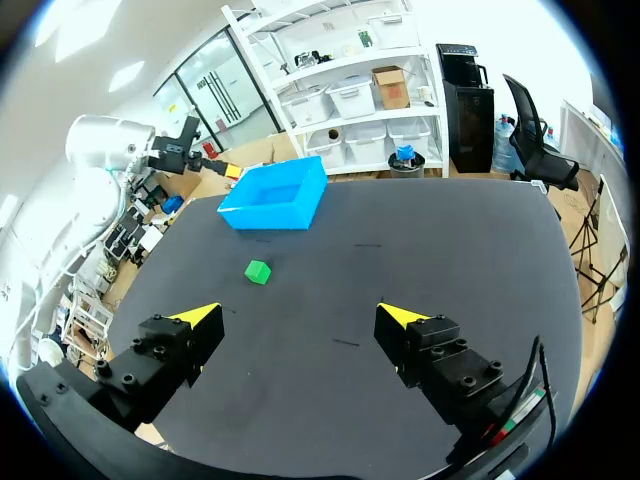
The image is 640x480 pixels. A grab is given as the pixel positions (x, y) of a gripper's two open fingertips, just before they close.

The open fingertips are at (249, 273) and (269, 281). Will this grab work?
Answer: Yes

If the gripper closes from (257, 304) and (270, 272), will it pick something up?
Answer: No

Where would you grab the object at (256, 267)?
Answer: [[257, 290], [270, 261]]

